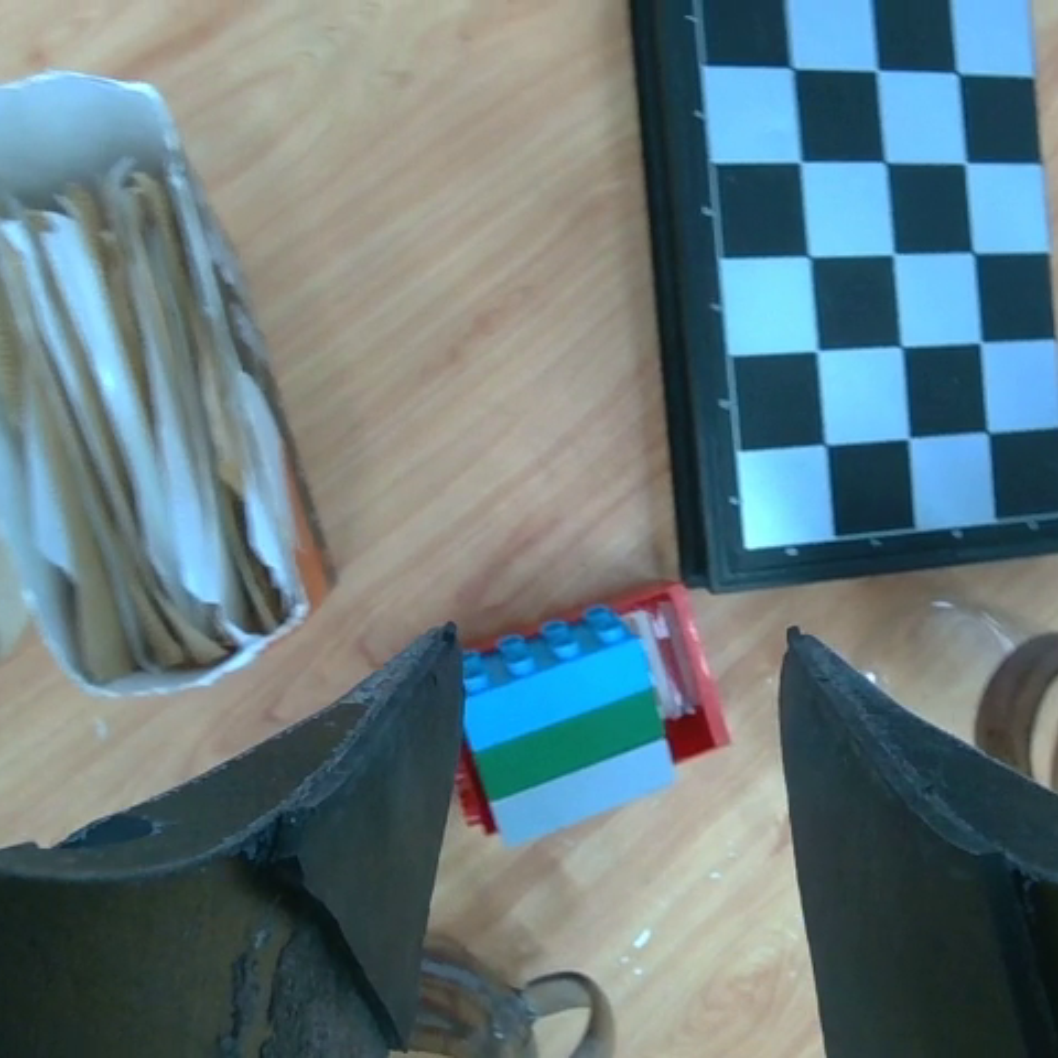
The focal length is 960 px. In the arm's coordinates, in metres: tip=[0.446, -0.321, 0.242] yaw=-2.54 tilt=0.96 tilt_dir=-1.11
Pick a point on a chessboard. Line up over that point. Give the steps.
Chessboard: pixel (871, 265)
Spot straight below the gripper: (499, 611)
Error right in the image ≈ 0.135 m
Error up in the image ≈ 0.135 m
Image right, in the arm's axes = (cos(yaw), sin(yaw)) = (cos(-2.54), sin(-2.54)) = (-0.824, -0.566)
Image up, in the arm's axes = (-sin(yaw), cos(yaw)) = (0.566, -0.824)
Move = error right × image right + error up × image up = 0.135 × (-0.824, -0.566) + 0.135 × (0.566, -0.824) = (-0.035, -0.188) m
New position = tip + move = (0.446, -0.321) + (-0.035, -0.188) = (0.411, -0.509) m
Length of the move = √((-0.035)² + (-0.188)²) = 0.191 m
Already lined up (within 0.02 m)? 0.191 ≥ 0.02, so no
